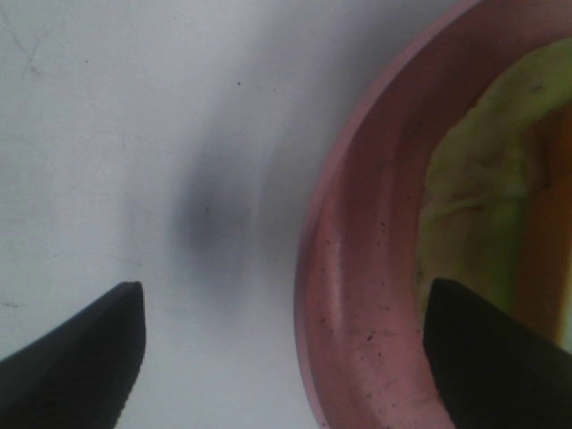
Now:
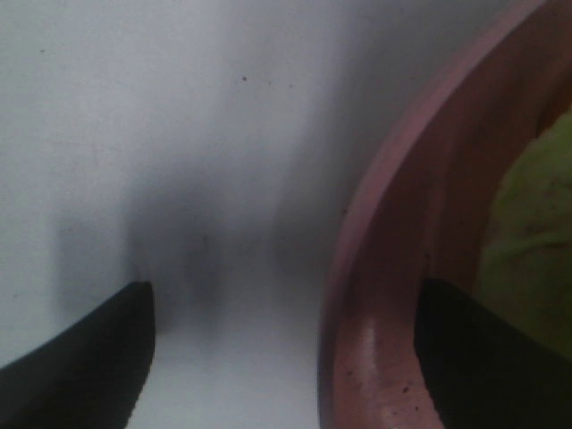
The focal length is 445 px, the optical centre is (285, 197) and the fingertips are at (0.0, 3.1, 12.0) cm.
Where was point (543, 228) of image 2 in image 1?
[464, 195]
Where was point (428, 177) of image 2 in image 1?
[380, 160]
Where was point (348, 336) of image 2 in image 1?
[319, 287]
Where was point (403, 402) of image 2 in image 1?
[368, 348]
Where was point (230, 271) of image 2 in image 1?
[225, 235]
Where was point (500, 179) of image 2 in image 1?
[429, 158]
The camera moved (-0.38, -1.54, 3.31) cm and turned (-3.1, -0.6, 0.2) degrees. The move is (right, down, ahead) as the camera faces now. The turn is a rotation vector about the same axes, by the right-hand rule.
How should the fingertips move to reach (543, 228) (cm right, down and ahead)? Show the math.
Match in image 1: (464, 195)
Lens distortion: small
Without the rotation = (464, 195) rotated by (3.1, 0.6, -0.2) degrees = (470, 170)
Shift in x = 470 - 543 = -73 px
Pixels from centre = 470 - 285 = 185 px
Depth = (focal length · move right - pixels from centre · move ahead) / shift = (445 · (-0.38) - 185 · 3.31) / (-73) = (-169.1 - 612.35) / (-73) = -781.45 / (-73) = 10.7 cm
Right of the camera = (x - centre x) · depth / focal length = (543 - 285) · 10.7 / 445 = 6.2 cm
Down from the camera = (y - centre y) · depth / focal length = (228 - 197) · 10.7 / 445 = 0.7 cm
From the fingertips = (right, down, depth) - fingertips = (6.2, 0.7, 10.7) - (0.0, 3.1, 12.0) = (6.2, -2.4, -1.3) cm
Between the fingers? no
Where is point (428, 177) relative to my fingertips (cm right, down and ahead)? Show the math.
Match in image 1: (380, 160)
Lens distortion: small
Without the rotation = (380, 160) rotated by (3.1, 0.6, -0.2) degrees = (385, 135)
Shift in x = 385 - 428 = -43 px
Pixels from centre = 385 - 285 = 100 px
Depth = (focal length · move right - pixels from centre · move ahead) / shift = (445 · (-0.38) - 100 · 3.31) / (-43) = (-169.1 - 331) / (-43) = -500.1 / (-43) = 11.6 cm
Right of the camera = (x - centre x) · depth / focal length = (428 - 285) · 11.6 / 445 = 3.7 cm
Down from the camera = (y - centre y) · depth / focal length = (177 - 197) · 11.6 / 445 = -0.5 cm
From the fingertips = (right, down, depth) - fingertips = (3.7, -0.5, 11.6) - (0.0, 3.1, 12.0) = (3.7, -3.6, -0.4) cm
Between the fingers? no
